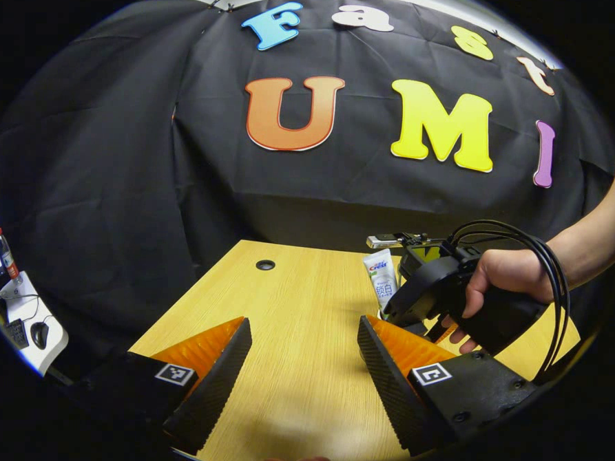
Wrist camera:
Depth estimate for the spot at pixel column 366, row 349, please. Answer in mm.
About 121mm from the camera.
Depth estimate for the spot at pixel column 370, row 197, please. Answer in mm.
About 617mm from the camera.
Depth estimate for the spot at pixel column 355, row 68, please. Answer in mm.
About 498mm from the camera.
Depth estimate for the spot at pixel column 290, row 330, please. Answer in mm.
About 363mm from the camera.
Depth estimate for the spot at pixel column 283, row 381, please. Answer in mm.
About 253mm from the camera.
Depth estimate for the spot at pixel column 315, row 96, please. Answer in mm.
About 547mm from the camera.
